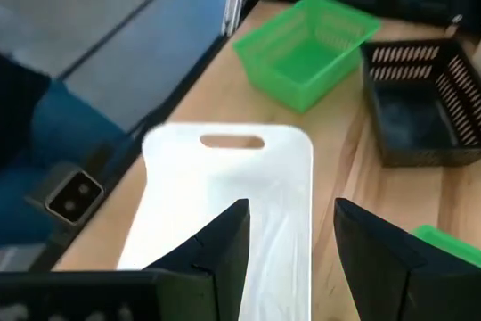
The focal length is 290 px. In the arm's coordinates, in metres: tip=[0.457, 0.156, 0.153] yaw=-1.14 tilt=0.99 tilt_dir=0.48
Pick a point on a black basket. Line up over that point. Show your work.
Black basket: at (438, 121)
Where the gripper would land: (290, 297)
Offset right in the picture ≈ 0.176 m
Offset up in the picture ≈ 0.181 m
Picture right, in the arm's axes = (cos(yaw), sin(yaw)) = (cos(-1.14), sin(-1.14)) = (0.418, -0.909)
Picture up, in the arm's axes = (-sin(yaw), cos(yaw)) = (0.909, 0.418)
Move = offset right × picture right + offset up × picture up = 0.176 × (0.418, -0.909) + 0.181 × (0.909, 0.418) = (0.238, -0.084) m
Target = tip + move = (0.457, 0.156) + (0.238, -0.084) = (0.695, 0.072) m
Distance to move = √(0.238² + (-0.084)²) = 0.252 m
Already lined up (within 0.02 m)? 0.252 ≥ 0.02, so no
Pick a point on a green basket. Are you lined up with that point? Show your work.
Green basket: at (298, 53)
Where the gripper would land: (290, 297)
Offset right in the picture ≈ 0.025 m
Offset up in the picture ≈ 0.315 m
Picture right, in the arm's axes = (cos(yaw), sin(yaw)) = (cos(-1.14), sin(-1.14)) = (0.418, -0.909)
Picture up, in the arm's axes = (-sin(yaw), cos(yaw)) = (0.909, 0.418)
Move = offset right × picture right + offset up × picture up = 0.025 × (0.418, -0.909) + 0.315 × (0.909, 0.418) = (0.297, 0.109) m
Target = tip + move = (0.457, 0.156) + (0.297, 0.109) = (0.754, 0.265) m
Distance to move = √(0.297² + 0.109²) = 0.316 m
Lined up (within 0.02 m)? 0.316 ≥ 0.02, so no
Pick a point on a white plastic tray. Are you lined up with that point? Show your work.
White plastic tray: at (201, 176)
Where the gripper would land: (290, 297)
Offset right in the picture ≈ -0.088 m
Offset up in the picture ≈ 0.115 m
Picture right, in the arm's axes = (cos(yaw), sin(yaw)) = (cos(-1.14), sin(-1.14)) = (0.418, -0.909)
Picture up, in the arm's axes = (-sin(yaw), cos(yaw)) = (0.909, 0.418)
Move = offset right × picture right + offset up × picture up = -0.088 × (0.418, -0.909) + 0.115 × (0.909, 0.418) = (0.068, 0.128) m
Target = tip + move = (0.457, 0.156) + (0.068, 0.128) = (0.525, 0.284) m
Distance to move = √(0.068² + 0.128²) = 0.145 m
Lined up (within 0.02 m)? 0.145 ≥ 0.02, so no
